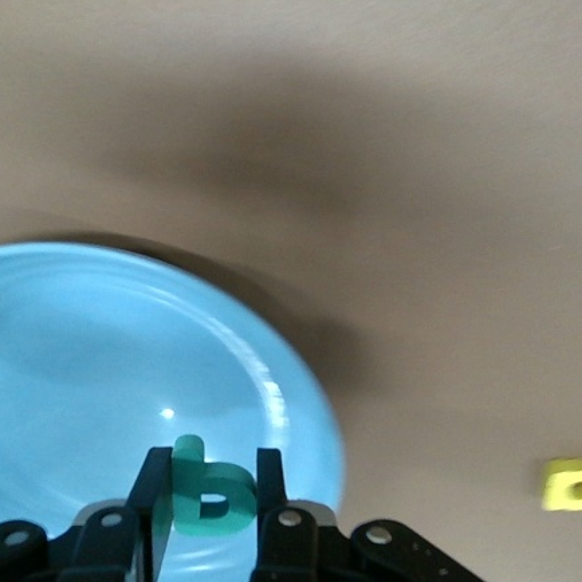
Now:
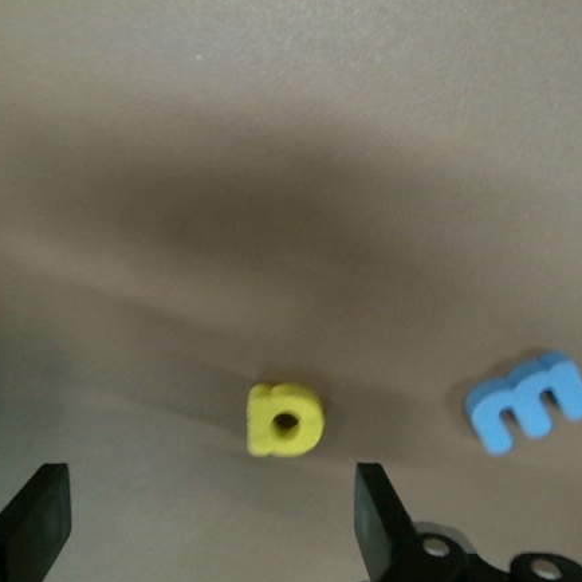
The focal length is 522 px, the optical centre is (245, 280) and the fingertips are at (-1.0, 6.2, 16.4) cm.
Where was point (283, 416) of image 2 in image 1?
[578, 484]
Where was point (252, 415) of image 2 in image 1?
[552, 484]
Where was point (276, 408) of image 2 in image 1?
[574, 479]
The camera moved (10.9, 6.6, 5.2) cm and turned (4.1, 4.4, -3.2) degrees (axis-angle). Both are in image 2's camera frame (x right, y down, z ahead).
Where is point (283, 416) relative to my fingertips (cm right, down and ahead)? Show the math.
Match in image 1: (578, 484)
Lens distortion: small
With the camera's turn undone = (578, 484) rotated by (-4.1, -4.4, 3.2) degrees = (521, 535)
Parallax in x = 521 - 283 = 238 px
Pixels from centre = 521 - 245 = 276 px
Depth = (focal length * move right - pixels from centre * move ahead) / parallax = (522 * 10.9 - 276 * 5.2) / 238 = (5689.8 - 1435.2) / 238 = 4254.6 / 238 = 17.9 cm
Right of the camera = (x - centre x) * depth / focal length = (283 - 245) * 17.9 / 522 = 1.3 cm
Down from the camera = (y - centre y) * depth / focal length = (416 - 280) * 17.9 / 522 = 4.7 cm
Offset = (right, down, depth) - fingertips = (1.3, 4.7, 17.9) - (-1.0, 6.2, 16.4) = (2.3, -1.5, 1.5) cm
Would the fingertips close on that exact spot? no
